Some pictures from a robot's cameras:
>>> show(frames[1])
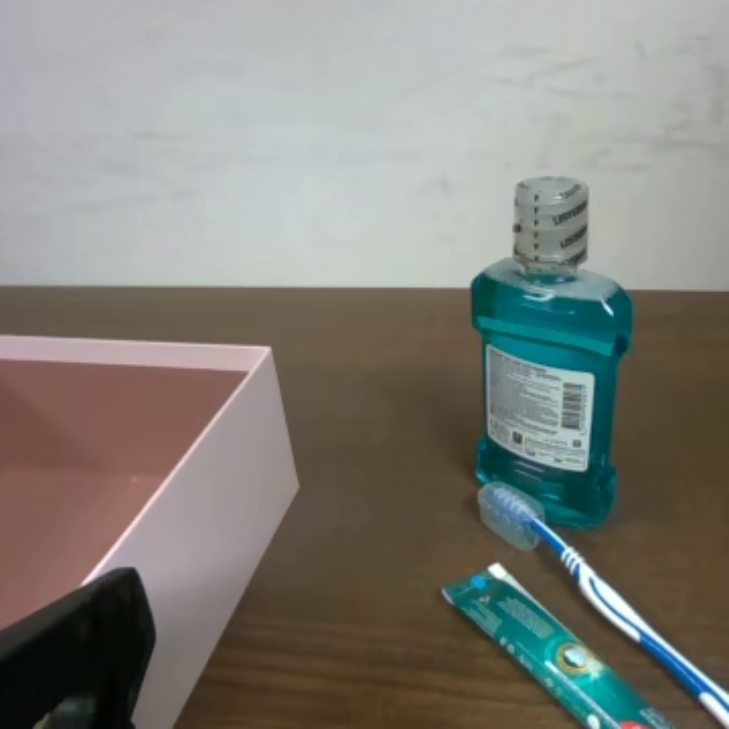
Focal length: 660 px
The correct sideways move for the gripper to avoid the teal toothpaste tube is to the left.
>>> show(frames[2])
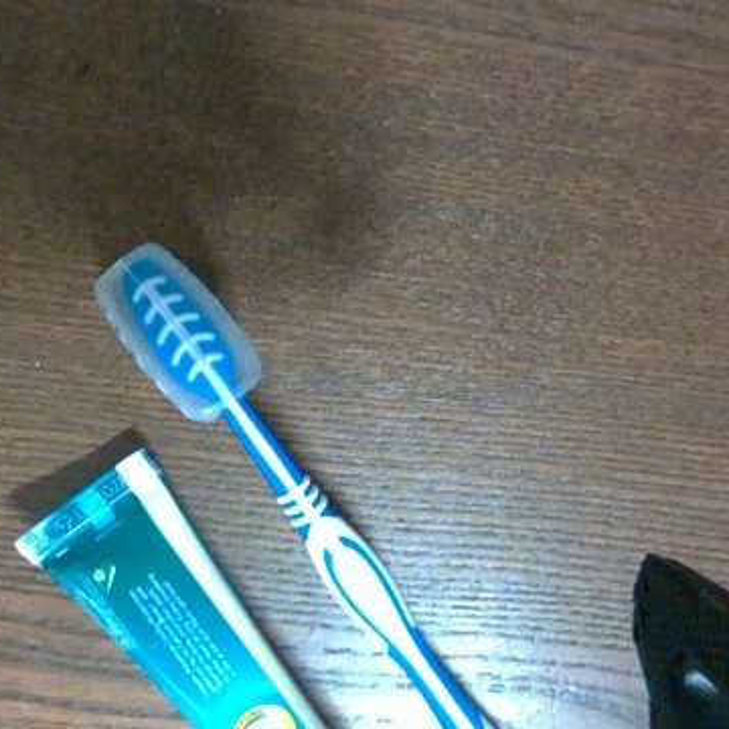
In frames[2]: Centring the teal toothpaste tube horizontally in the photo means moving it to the right.
